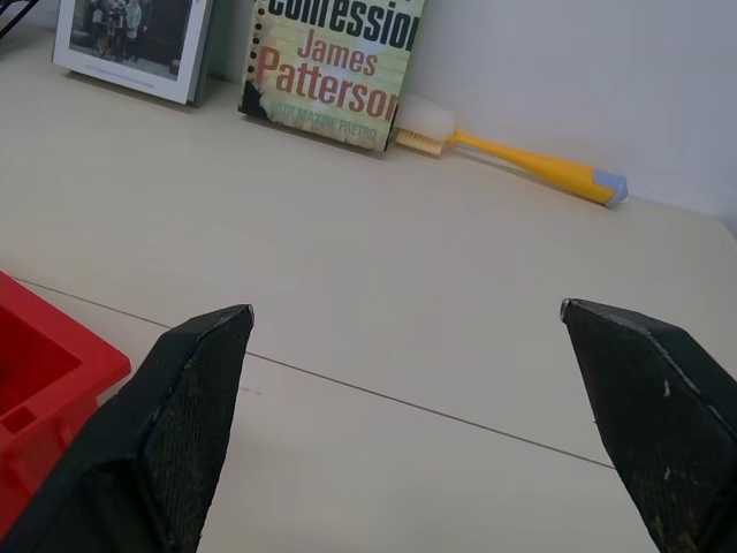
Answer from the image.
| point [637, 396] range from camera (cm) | 7.6 |
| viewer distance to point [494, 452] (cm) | 24.4 |
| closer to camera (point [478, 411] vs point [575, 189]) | point [478, 411] |
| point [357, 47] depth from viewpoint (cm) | 47.9 |
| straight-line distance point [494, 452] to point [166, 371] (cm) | 21.8 |
